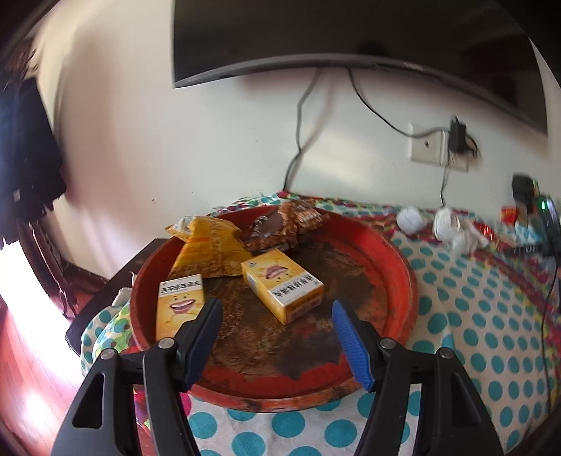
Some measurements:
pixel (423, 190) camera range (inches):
16.6
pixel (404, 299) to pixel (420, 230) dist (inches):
9.4
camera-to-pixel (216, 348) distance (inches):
7.2
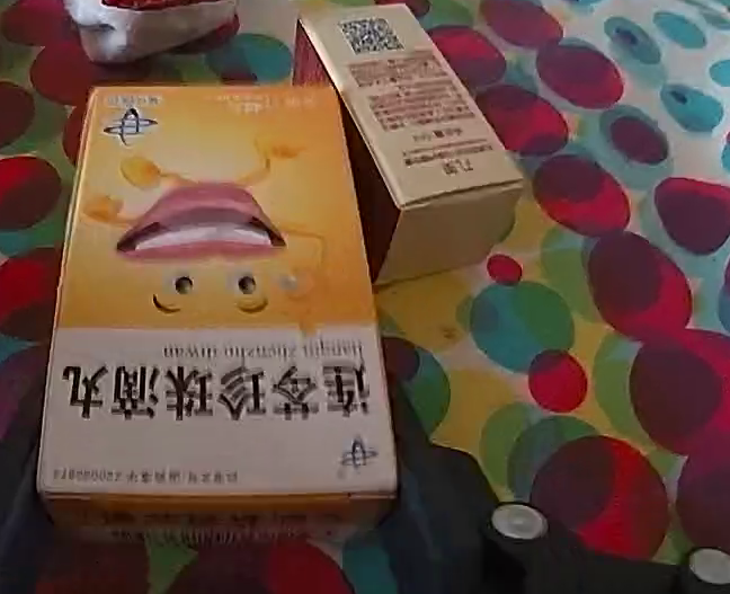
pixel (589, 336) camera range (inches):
6.1
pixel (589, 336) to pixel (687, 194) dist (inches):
2.5
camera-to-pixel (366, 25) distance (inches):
6.1
